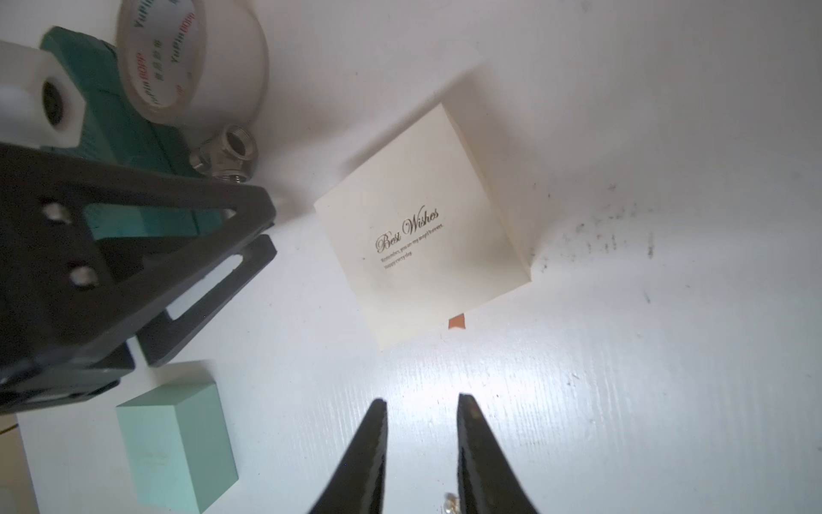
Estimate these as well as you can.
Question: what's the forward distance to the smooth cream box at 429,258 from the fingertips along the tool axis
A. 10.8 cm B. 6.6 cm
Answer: B

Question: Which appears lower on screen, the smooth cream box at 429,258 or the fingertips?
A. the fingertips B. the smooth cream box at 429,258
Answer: A

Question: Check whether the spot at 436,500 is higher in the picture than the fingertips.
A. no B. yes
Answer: A

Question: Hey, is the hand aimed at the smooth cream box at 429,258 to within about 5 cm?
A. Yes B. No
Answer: A

